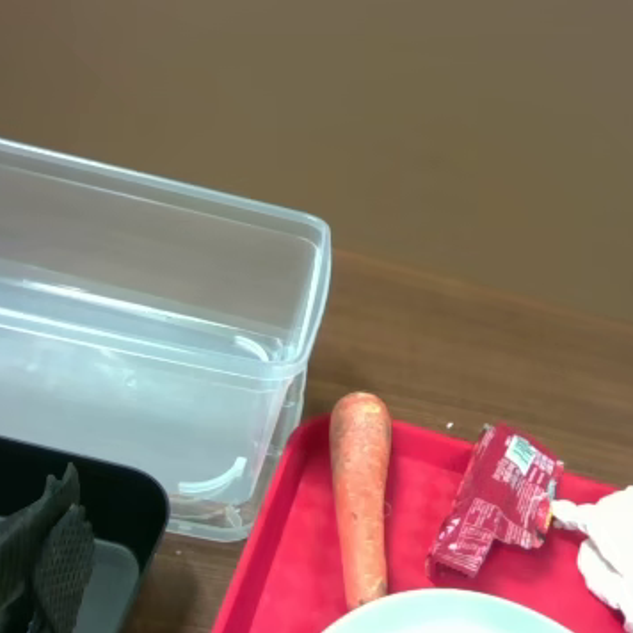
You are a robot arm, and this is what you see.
**Question:** Would panning the wrist camera slightly left bring the white tissue nearer the image centre?
**Answer:** no

**Question:** If the robot exchanged the positions of the white tissue and the carrot, would the carrot appear on the left or right of the white tissue?
**Answer:** right

**Question:** With image rows numbered from the top starting at zero, is the row number of the carrot smaller than that of the white tissue?
**Answer:** yes

